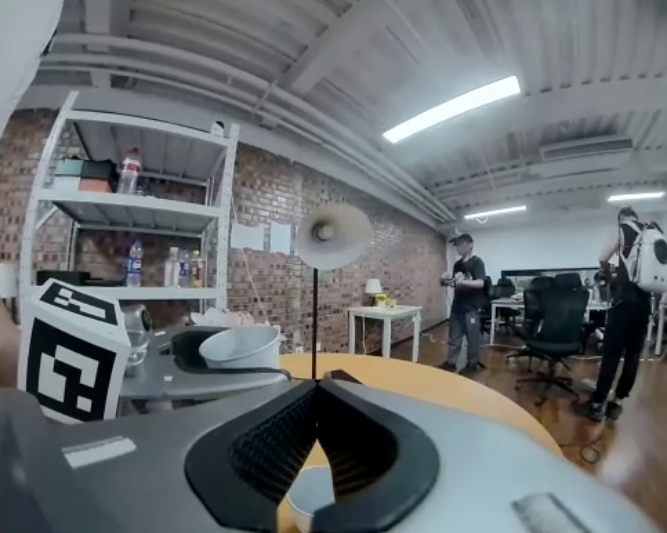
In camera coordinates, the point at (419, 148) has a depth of 2420 millimeters.
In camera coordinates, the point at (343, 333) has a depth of 2387 millimeters.
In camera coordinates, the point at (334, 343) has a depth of 2284 millimeters.
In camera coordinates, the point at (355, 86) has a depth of 1712 millimeters.
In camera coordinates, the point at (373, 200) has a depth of 2992 millimeters.
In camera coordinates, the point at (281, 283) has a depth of 1871 millimeters.
